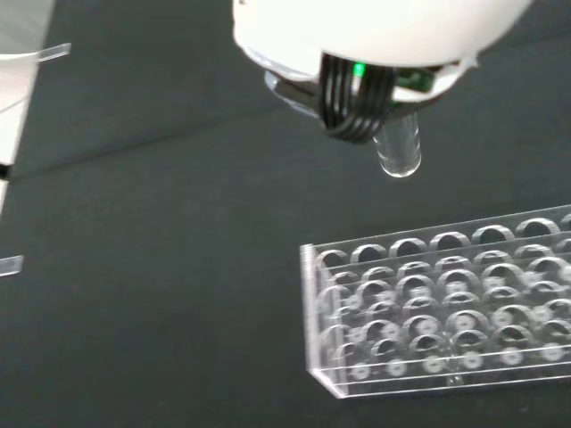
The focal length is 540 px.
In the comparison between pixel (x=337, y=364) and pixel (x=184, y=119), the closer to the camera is pixel (x=337, y=364).
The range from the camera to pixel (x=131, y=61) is 615 mm.
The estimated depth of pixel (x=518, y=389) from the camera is 341 mm.
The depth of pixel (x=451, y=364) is 358 mm.
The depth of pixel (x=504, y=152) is 423 mm.
